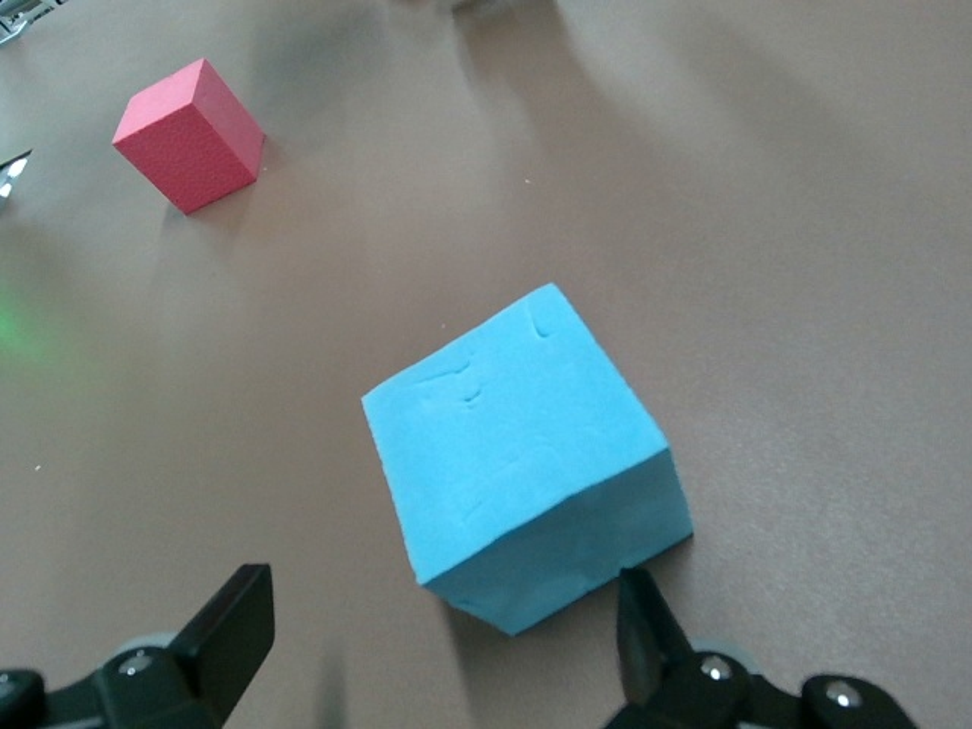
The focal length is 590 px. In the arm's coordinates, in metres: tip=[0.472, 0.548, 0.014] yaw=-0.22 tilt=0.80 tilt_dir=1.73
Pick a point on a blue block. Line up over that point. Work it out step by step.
Blue block: at (523, 454)
Spot straight below the gripper: (451, 580)
Gap right in the image ≈ 0.033 m
Gap up in the image ≈ 0.016 m
Image right, in the arm's axes = (cos(yaw), sin(yaw)) = (cos(-0.22), sin(-0.22)) = (0.976, -0.218)
Image up, in the arm's axes = (-sin(yaw), cos(yaw)) = (0.218, 0.976)
Move = gap right × image right + gap up × image up = 0.033 × (0.976, -0.218) + 0.016 × (0.218, 0.976) = (0.036, 0.008) m
Goal = tip + move = (0.472, 0.548) + (0.036, 0.008) = (0.508, 0.556) m
Distance to move = √(0.036² + 0.008²) = 0.037 m
Lined up already (within 0.02 m)? 0.037 ≥ 0.02, so no
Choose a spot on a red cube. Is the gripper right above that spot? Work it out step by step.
Red cube: at (192, 132)
Spot straight below the gripper: (451, 580)
Gap right in the image ≈ -0.169 m
Gap up in the image ≈ 0.276 m
Image right, in the arm's axes = (cos(yaw), sin(yaw)) = (cos(-0.22), sin(-0.22)) = (0.976, -0.218)
Image up, in the arm's axes = (-sin(yaw), cos(yaw)) = (0.218, 0.976)
Move = gap right × image right + gap up × image up = -0.169 × (0.976, -0.218) + 0.276 × (0.218, 0.976) = (-0.105, 0.306) m
Goal = tip + move = (0.472, 0.548) + (-0.105, 0.306) = (0.367, 0.854) m
Distance to move = √((-0.105)² + 0.306²) = 0.324 m
Lined up (within 0.02 m)? 0.324 ≥ 0.02, so no
